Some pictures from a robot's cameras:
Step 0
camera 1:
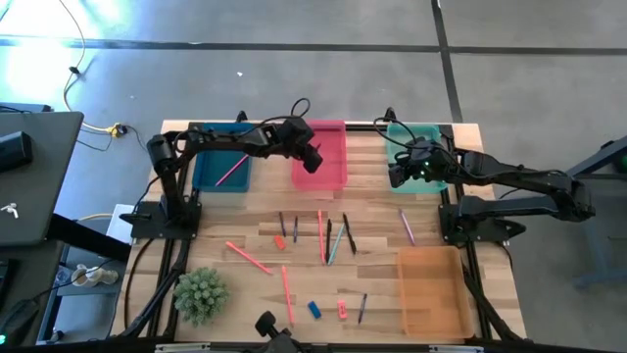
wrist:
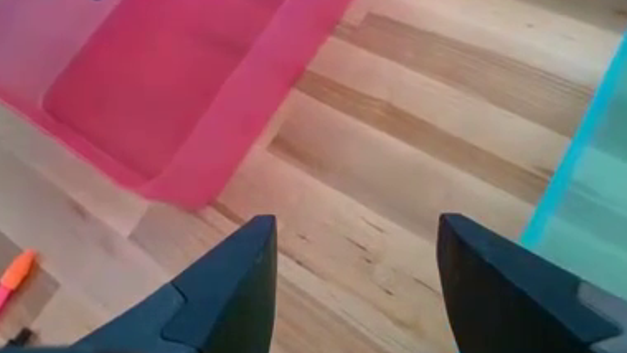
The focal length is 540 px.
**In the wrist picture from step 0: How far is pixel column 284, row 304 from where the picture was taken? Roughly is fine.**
30 cm

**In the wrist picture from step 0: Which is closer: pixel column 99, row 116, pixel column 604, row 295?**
Pixel column 604, row 295

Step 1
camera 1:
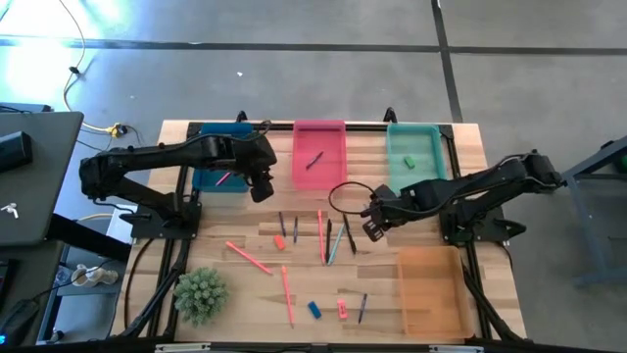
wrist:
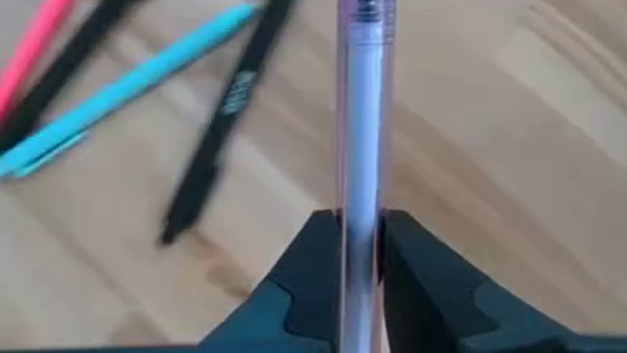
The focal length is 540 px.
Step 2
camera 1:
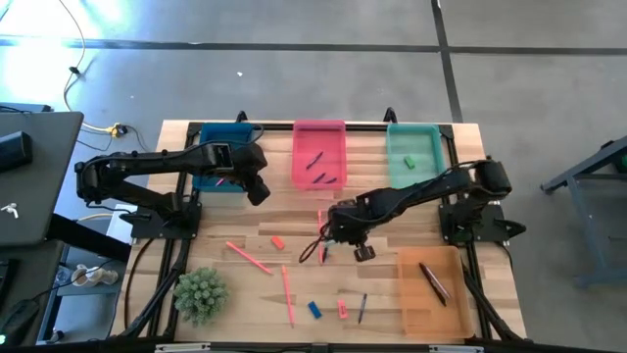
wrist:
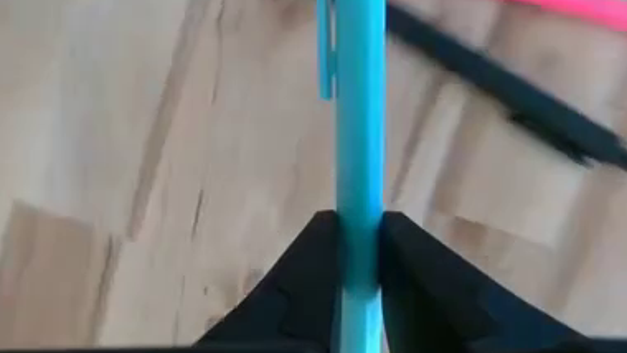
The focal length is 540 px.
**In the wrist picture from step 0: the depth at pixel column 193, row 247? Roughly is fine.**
32 cm

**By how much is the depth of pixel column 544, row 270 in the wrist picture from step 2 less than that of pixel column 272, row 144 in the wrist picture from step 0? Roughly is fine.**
15 cm

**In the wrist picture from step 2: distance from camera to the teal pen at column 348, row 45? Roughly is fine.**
9 cm

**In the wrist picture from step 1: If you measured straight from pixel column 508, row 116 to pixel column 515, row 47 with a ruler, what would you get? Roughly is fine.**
3 cm

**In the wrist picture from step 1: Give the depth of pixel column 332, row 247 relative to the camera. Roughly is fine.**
9 cm

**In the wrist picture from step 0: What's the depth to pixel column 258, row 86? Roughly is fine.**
30 cm

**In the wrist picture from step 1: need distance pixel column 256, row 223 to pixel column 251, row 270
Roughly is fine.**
2 cm

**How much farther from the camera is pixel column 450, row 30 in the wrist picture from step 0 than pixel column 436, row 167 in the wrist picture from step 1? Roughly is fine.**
12 cm

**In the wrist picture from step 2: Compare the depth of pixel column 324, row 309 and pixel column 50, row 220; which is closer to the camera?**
Pixel column 324, row 309

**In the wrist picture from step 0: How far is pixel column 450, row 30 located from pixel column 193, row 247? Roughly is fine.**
21 cm

